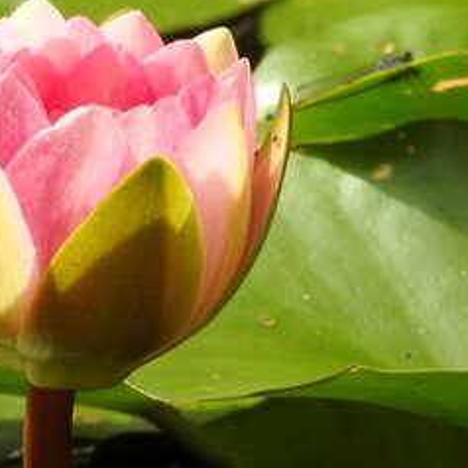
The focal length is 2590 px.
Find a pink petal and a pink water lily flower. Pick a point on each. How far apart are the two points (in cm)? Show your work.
Pink petal: pixel (219, 197), depth ≈ 46.4 cm
Pink water lily flower: pixel (81, 185), depth ≈ 46.1 cm
Gap in the image plane ≈ 2.5 cm
Depth gap = 46.4 − 46.1 = 0.3 cm
Total distance = √(gap in the image plane² + depth gap²) = √(2.5² + 0.3²) = 2.5 cm
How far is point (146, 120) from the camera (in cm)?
46.1
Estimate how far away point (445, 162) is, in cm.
61.4
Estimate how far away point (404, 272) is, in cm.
59.7
